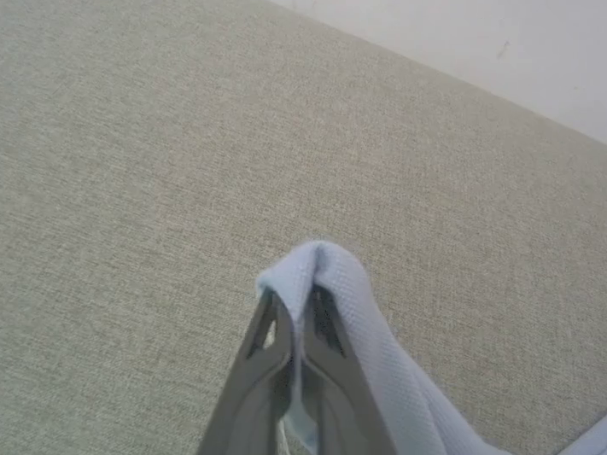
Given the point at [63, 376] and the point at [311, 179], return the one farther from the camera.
the point at [311, 179]
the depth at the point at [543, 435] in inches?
approx. 6.9 inches
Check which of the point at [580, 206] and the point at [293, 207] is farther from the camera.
the point at [580, 206]
